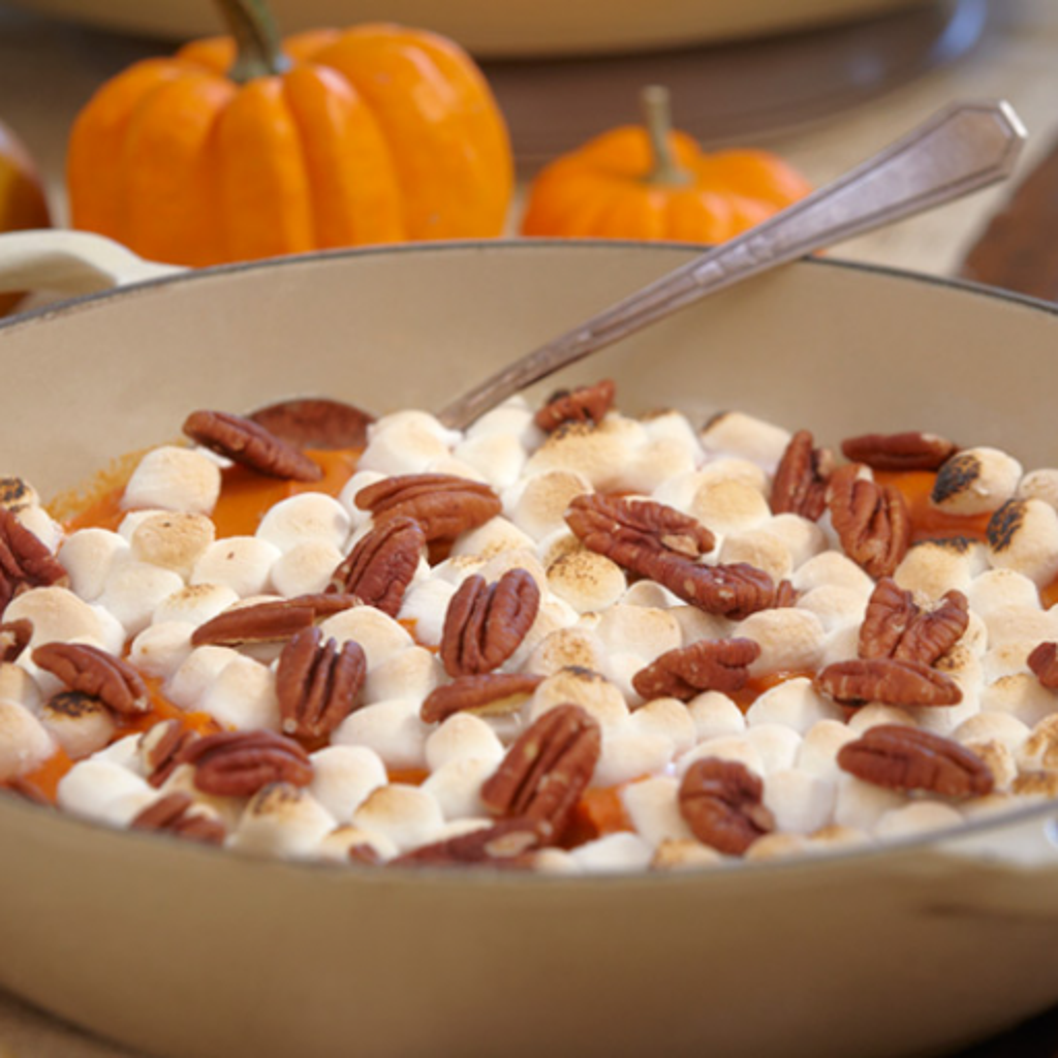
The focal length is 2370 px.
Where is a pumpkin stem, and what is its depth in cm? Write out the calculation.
Position in the image: (662, 137)
Opposite edges: (651, 85), (670, 184)
Apparent size = √((670 − 651)² + (184 − 85)²) = 101 px
Actual size ≈ 3.0 cm
Distance from the camera = focal length × actual size / apparent size = 2370 × 3.0 / 101 = 70.4 cm
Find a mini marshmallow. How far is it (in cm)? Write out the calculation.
Position in the image: (282, 823)
Opposite edges: (228, 839), (329, 815)
Apparent size = √((329 − 228)² + (839 − 815)²) = 104 px
Actual size ≈ 1.7 cm
Distance from the camera = focal length × actual size / apparent size = 2370 × 1.7 / 104 = 38.7 cm
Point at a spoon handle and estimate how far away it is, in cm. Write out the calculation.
Position in the image: (790, 234)
Opposite edges: (439, 416), (1017, 118)
Apparent size = √((1017 − 439)² + (416 − 118)²) = 650 px
Actual size ≈ 14.7 cm
Distance from the camera = focal length × actual size / apparent size = 2370 × 14.7 / 650 = 53.6 cm
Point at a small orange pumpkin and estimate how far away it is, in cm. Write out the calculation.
Position in the image: (658, 187)
Opposite edges: (530, 191), (806, 182)
Apparent size = √((806 − 530)² + (191 − 182)²) = 276 px
Actual size ≈ 8.4 cm
Distance from the camera = focal length × actual size / apparent size = 2370 × 8.4 / 276 = 72.1 cm
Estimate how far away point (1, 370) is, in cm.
49.2
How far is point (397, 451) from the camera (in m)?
0.500
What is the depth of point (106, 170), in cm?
66.8
